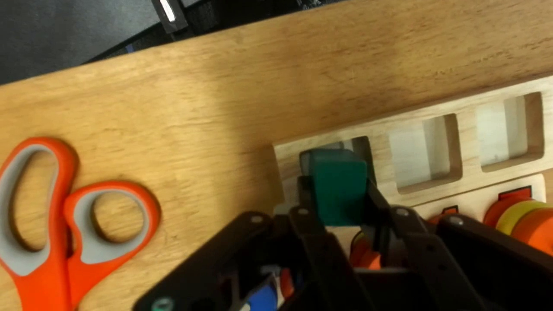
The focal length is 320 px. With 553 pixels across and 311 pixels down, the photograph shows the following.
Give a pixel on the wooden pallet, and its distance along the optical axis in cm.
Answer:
(382, 160), 17.2 cm

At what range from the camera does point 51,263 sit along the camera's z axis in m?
0.164

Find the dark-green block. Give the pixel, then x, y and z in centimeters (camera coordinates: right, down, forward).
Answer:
[341,189], at (2.9, 1.5, 14.6)

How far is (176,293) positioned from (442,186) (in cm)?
15.4

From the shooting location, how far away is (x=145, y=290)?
18.5cm

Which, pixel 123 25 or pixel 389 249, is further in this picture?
pixel 123 25

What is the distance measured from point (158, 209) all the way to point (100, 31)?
20.1 cm

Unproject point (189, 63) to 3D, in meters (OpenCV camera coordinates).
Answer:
(-0.046, -0.049, 0.165)

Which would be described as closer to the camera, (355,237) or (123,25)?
(355,237)

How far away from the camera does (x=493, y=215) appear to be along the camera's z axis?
0.181m

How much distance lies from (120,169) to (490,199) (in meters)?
0.210

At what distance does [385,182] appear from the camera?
0.574 feet

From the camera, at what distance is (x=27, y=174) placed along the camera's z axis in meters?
0.166

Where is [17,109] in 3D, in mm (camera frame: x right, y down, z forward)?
(-132, -24, 161)

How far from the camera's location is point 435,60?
179 millimetres

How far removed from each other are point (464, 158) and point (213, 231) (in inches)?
5.85

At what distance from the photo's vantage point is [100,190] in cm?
16.2

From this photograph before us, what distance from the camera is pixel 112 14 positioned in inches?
11.16

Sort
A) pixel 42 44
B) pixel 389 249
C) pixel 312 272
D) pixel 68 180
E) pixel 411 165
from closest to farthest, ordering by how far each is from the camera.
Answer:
pixel 312 272
pixel 389 249
pixel 68 180
pixel 411 165
pixel 42 44
